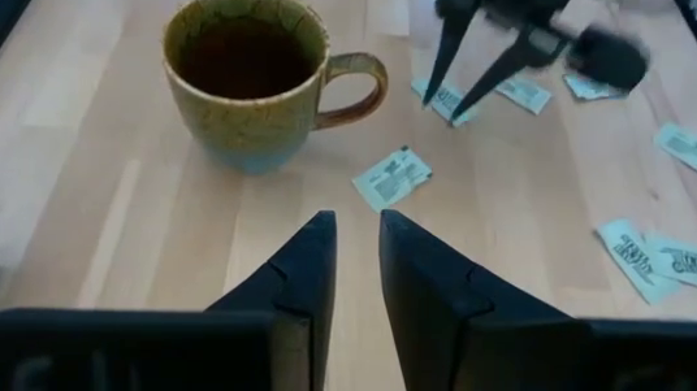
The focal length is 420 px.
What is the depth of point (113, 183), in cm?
32.2
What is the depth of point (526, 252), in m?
0.319
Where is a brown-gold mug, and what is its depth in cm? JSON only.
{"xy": [247, 90], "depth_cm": 33.9}
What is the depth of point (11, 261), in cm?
28.6
